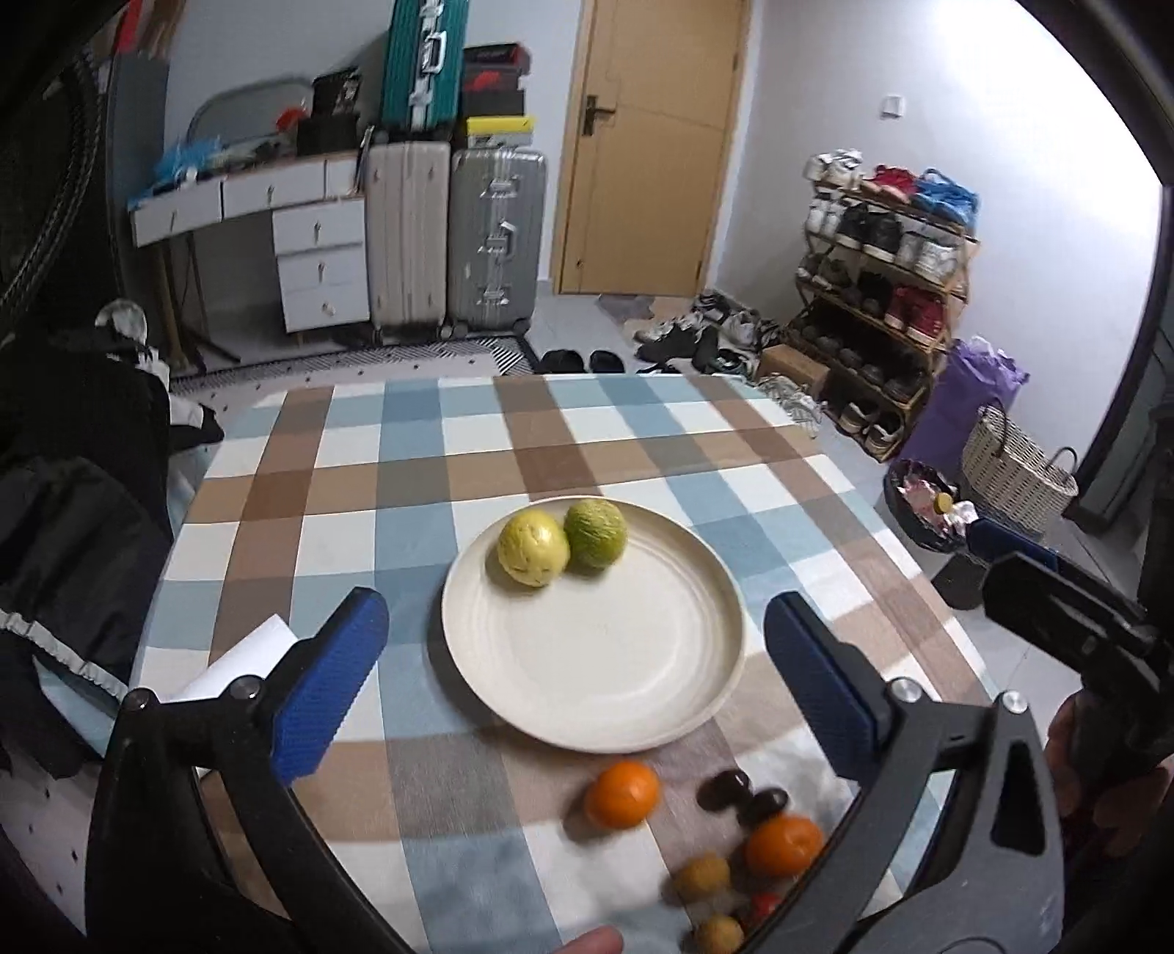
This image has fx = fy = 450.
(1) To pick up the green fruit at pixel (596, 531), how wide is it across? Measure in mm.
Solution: approximately 40 millimeters
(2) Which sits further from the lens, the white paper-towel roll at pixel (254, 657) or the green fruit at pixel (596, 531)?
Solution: the green fruit
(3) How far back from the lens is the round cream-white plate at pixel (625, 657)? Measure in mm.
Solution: approximately 271 millimeters
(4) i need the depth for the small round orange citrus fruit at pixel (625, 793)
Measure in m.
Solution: approximately 0.170 meters
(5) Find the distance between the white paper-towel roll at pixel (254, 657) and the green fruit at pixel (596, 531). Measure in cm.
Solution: approximately 23.4 centimeters
